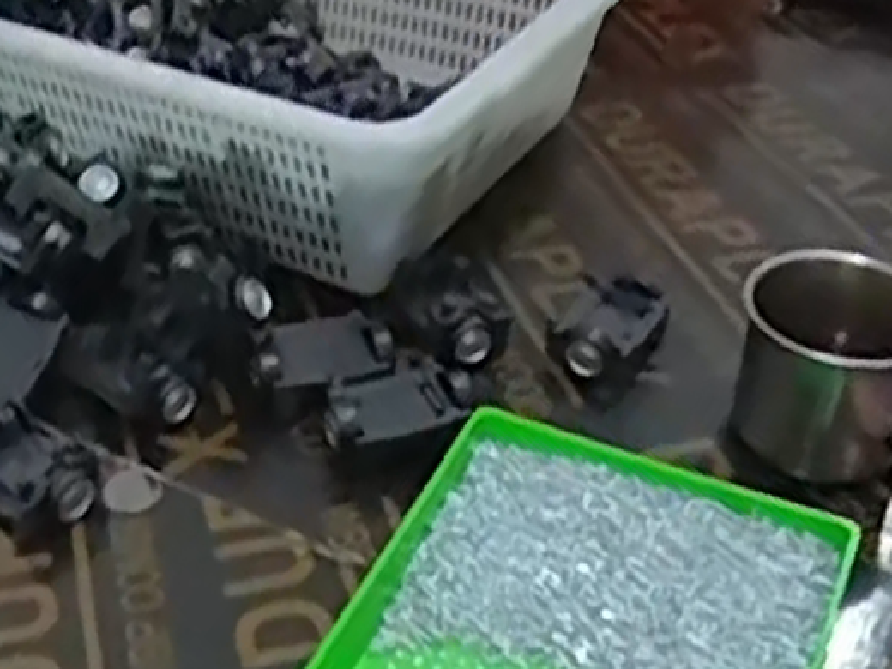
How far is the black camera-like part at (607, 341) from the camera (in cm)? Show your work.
Endpoints: (659, 290), (580, 391)
Physical span ≈ 5.9 cm
Apparent span = √((659 − 580)² + (391 − 290)²) = 128 px
Focal length ≈ 1350 px
Distance from the camera = focal length × physical span ÷ apparent span = 1350 × 5.9 ÷ 128 = 62.2 cm
